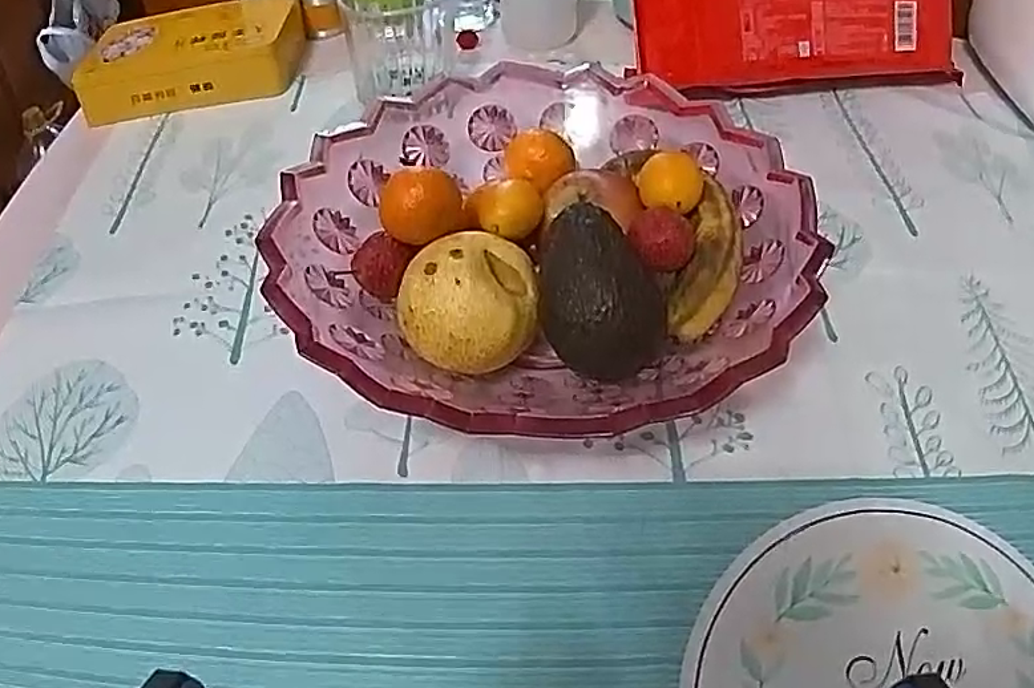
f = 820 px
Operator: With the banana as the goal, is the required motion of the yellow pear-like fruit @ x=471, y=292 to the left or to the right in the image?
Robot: right
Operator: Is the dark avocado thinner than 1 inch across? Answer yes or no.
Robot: no
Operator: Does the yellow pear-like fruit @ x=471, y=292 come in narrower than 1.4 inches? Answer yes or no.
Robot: no
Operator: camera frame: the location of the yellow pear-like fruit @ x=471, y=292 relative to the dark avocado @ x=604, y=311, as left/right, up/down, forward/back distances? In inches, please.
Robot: left 2.3 inches / up 0.3 inches / back 0.1 inches
